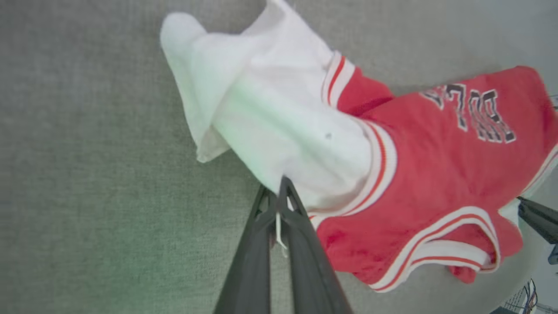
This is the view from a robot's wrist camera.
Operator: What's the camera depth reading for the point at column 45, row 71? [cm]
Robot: ~11 centimetres
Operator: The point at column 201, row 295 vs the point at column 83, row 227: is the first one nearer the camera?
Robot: no
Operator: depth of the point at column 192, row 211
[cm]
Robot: ~13 centimetres
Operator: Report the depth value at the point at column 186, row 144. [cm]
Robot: ~13 centimetres
